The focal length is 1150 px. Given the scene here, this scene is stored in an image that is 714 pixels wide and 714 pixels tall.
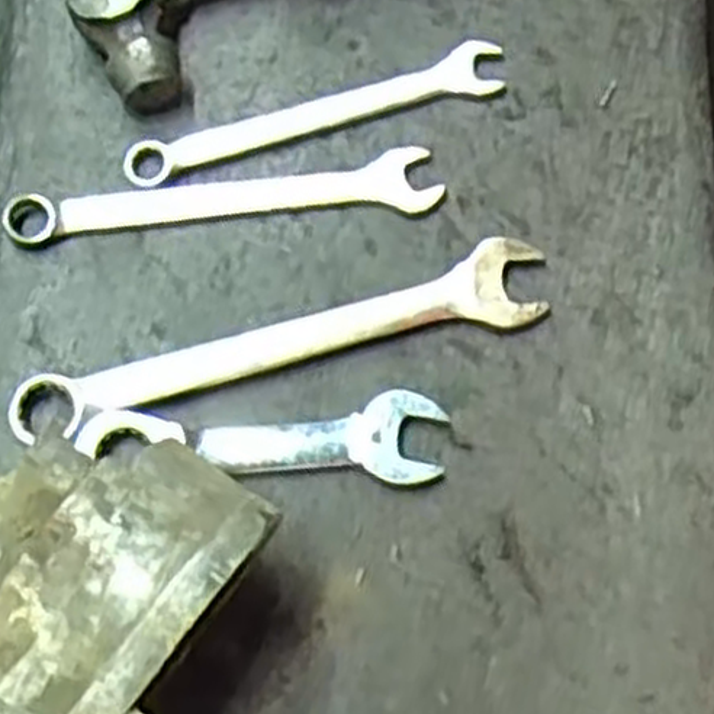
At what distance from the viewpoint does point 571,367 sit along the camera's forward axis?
0.443 meters

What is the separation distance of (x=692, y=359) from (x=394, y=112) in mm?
152

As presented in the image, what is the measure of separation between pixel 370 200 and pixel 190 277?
77 millimetres

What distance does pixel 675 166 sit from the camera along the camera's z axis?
46.3cm

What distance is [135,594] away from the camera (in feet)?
1.058

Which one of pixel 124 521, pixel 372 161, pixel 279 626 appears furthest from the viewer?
pixel 372 161

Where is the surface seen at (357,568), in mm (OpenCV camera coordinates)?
(0, 76, 416)

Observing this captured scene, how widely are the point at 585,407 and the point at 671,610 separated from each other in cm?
7.9

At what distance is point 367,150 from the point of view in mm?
461

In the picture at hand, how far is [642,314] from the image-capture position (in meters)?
0.447

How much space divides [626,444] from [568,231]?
0.087 meters

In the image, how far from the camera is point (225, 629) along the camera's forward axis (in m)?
0.409

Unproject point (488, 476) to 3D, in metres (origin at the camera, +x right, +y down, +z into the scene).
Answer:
(0.049, 0.044, 0.430)

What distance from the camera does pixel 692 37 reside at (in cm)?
47.9

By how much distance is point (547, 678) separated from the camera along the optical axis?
16.21 inches

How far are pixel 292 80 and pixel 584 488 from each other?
19.8cm

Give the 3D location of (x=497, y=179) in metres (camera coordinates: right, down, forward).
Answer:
(0.056, -0.071, 0.459)

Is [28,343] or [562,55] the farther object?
[562,55]

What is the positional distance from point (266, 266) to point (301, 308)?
0.022 meters

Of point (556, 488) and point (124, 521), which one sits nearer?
point (124, 521)

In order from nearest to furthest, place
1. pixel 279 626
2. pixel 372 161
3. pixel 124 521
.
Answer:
pixel 124 521 < pixel 279 626 < pixel 372 161

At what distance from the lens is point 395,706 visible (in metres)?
0.406
